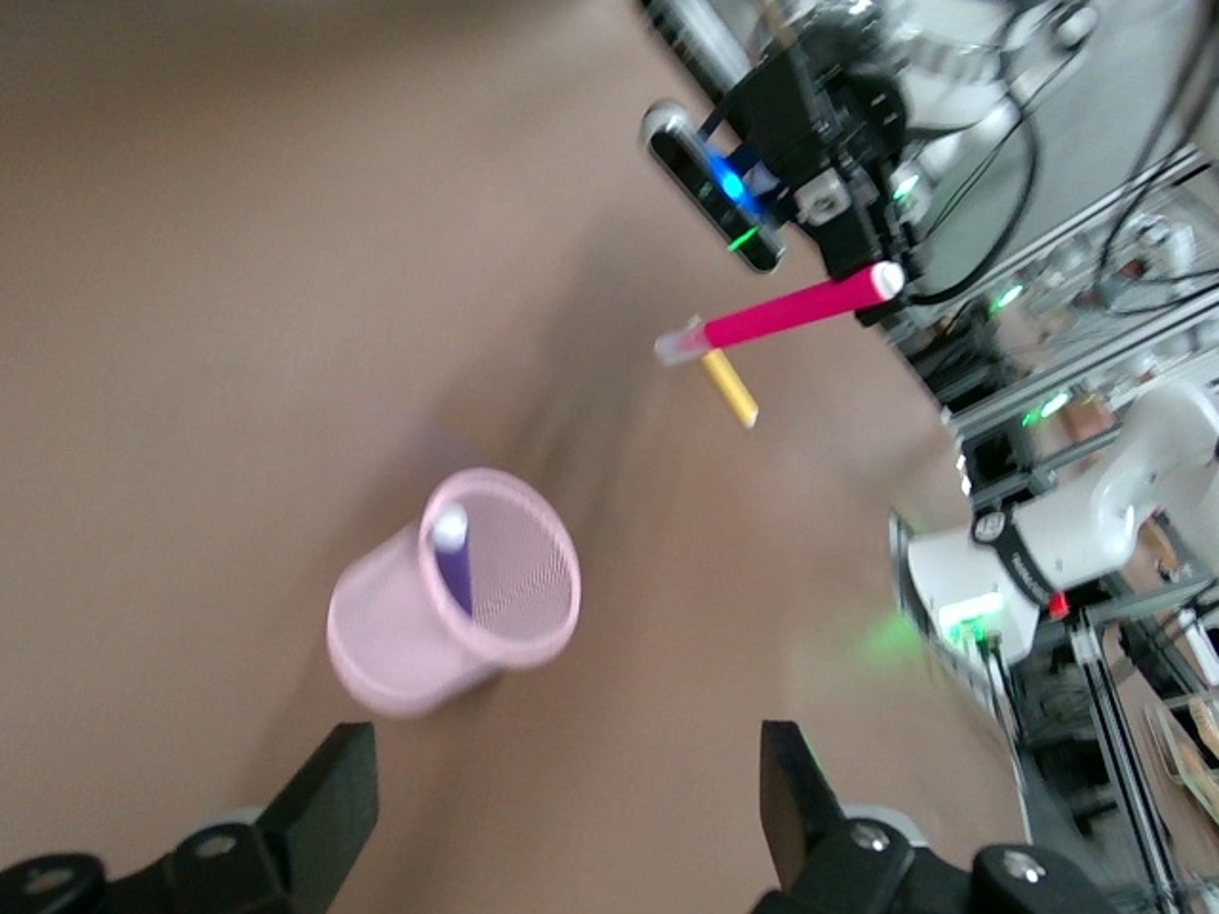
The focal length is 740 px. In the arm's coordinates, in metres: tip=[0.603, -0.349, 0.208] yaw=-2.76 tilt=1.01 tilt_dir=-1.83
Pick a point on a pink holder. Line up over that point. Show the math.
Pink holder: pixel (404, 642)
Where the gripper would land: (212, 875)
Offset right in the picture ≈ 0.035 m
Offset up in the picture ≈ 0.089 m
Picture right, in the arm's axes = (cos(yaw), sin(yaw)) = (cos(-2.76), sin(-2.76)) = (-0.928, -0.372)
Picture up, in the arm's axes = (-sin(yaw), cos(yaw)) = (0.372, -0.928)
Move = offset right · picture right + offset up · picture up = 0.035 · (-0.928, -0.372) + 0.089 · (0.372, -0.928) = (0.001, -0.096) m
Goal = tip + move = (0.603, -0.349) + (0.001, -0.096) = (0.604, -0.445) m
Length of the move = √(0.001² + (-0.096)²) = 0.096 m
Lined up before moving (within 0.02 m)? 0.096 ≥ 0.02, so no
